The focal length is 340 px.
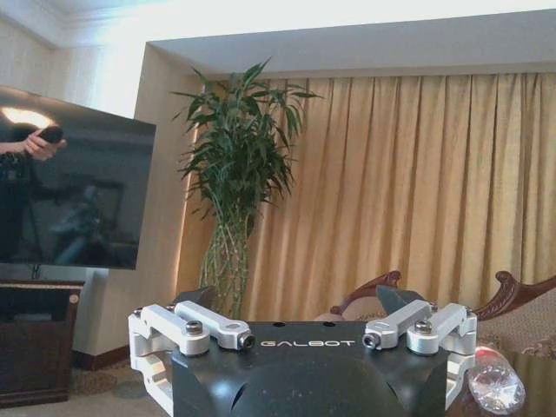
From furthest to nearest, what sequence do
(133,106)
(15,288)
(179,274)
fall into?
(179,274) → (133,106) → (15,288)

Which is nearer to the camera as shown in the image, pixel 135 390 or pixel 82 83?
pixel 135 390

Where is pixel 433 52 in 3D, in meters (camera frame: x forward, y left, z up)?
(2.172, -0.980, 1.023)

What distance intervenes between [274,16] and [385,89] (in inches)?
41.29

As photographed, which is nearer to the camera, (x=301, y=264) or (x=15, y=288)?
(x=15, y=288)

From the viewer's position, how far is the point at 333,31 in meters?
2.056

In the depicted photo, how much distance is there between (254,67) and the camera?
204.4 cm

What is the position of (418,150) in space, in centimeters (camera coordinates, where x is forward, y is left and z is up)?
(253.1, -102.8, 45.8)

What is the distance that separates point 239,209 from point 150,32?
142.7 centimetres

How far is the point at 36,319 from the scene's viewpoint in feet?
5.867

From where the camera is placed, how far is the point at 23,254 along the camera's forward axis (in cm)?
187.0

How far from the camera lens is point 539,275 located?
2216 millimetres

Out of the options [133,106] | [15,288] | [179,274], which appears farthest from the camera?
[179,274]

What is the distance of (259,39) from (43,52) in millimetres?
1746

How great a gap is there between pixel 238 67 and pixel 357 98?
970 mm

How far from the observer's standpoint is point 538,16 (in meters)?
1.718

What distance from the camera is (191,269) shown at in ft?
9.705

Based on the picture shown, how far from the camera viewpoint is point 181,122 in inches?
111.45

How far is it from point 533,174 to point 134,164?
2.636 meters

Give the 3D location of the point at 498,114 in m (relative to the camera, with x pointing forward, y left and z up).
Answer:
(2.374, -1.528, 0.687)

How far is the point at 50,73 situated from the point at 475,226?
3365 millimetres

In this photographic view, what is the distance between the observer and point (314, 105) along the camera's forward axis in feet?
9.220
